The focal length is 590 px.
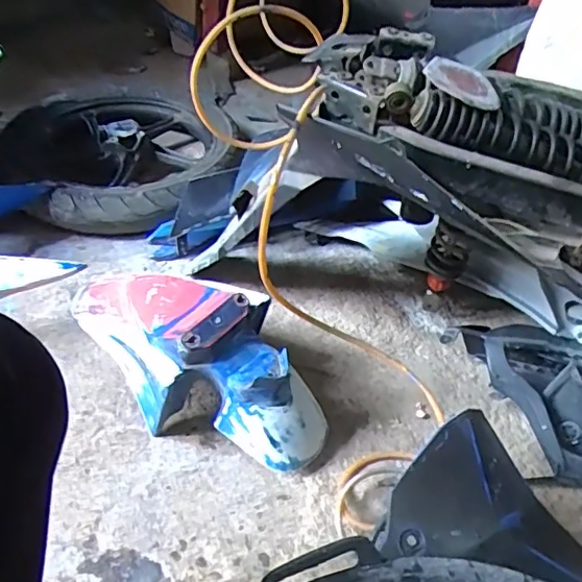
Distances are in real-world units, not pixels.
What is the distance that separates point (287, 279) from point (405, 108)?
1.450 ft

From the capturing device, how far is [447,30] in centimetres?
109.8

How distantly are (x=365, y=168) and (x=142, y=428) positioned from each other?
449 millimetres

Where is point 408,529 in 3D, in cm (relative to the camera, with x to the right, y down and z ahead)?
(12.5, 25.4, 62.5)

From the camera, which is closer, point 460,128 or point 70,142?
point 460,128

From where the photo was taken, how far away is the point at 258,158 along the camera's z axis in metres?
0.942

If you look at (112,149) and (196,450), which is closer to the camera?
(196,450)

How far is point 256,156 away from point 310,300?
0.821 ft

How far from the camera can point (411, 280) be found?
1.051 meters

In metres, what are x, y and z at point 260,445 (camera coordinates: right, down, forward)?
(-0.038, 0.190, 0.717)

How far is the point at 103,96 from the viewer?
1296 millimetres

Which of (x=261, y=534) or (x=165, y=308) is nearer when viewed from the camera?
(x=261, y=534)

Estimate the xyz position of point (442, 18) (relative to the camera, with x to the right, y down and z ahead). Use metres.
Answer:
(0.287, -0.515, 1.106)

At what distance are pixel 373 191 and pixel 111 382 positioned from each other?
0.543 metres

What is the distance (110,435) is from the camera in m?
0.771

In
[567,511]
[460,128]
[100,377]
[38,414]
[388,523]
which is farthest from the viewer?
[100,377]

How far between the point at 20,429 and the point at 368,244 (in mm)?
756

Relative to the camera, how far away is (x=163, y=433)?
0.783 meters

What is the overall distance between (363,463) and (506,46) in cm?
79.2

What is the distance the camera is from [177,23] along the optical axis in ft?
4.704

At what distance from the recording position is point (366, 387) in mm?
855

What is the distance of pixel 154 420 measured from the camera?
2.499 feet

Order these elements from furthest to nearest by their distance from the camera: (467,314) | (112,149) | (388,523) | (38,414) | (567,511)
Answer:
(112,149) → (467,314) → (567,511) → (388,523) → (38,414)
